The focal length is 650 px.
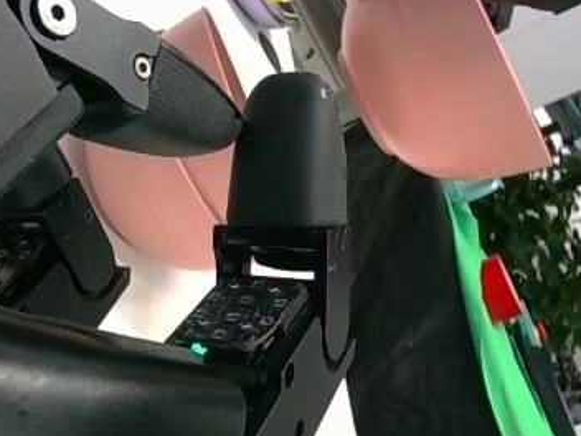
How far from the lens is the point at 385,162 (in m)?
1.099

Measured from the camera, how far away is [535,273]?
133.41 inches

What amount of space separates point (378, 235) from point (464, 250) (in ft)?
0.429

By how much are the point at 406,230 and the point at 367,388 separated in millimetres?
256

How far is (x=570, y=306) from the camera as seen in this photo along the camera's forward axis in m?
3.372

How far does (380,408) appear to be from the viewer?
2.887 feet

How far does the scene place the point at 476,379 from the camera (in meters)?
0.852

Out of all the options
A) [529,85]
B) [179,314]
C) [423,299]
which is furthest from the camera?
[529,85]

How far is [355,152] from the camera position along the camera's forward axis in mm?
1128

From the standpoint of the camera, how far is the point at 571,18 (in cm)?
217.9

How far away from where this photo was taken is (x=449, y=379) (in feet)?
2.837

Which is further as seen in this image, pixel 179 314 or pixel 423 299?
pixel 423 299

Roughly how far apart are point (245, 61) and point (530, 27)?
1.806 meters

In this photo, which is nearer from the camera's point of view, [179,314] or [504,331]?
[179,314]

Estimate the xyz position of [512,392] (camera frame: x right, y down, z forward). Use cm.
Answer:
(28.7, 22.6, 85.0)

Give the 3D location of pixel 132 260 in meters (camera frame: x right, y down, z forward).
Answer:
(-0.073, 0.020, 0.299)

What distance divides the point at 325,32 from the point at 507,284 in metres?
1.144
